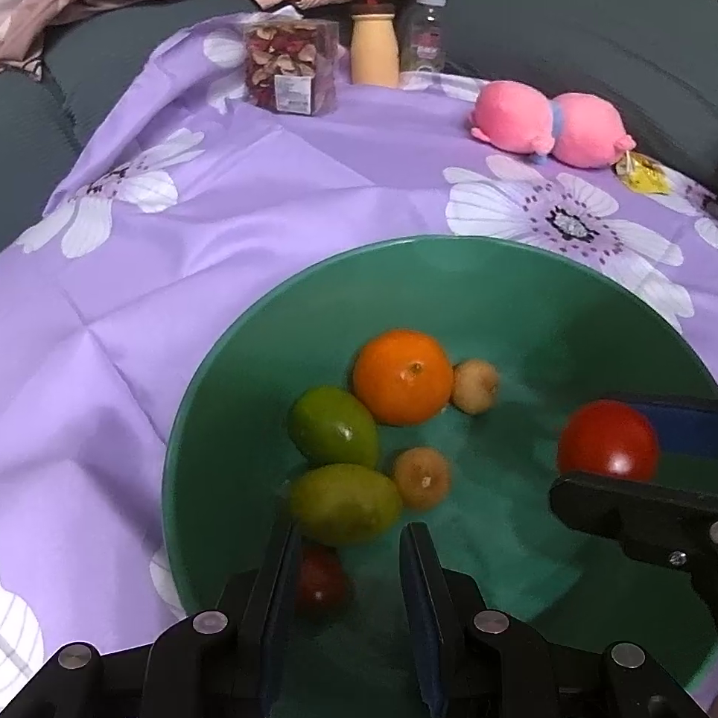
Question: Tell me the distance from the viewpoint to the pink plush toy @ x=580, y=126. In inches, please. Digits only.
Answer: 14.3

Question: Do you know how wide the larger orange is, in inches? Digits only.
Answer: 1.7

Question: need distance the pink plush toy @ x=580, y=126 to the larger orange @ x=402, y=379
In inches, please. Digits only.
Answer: 15.5

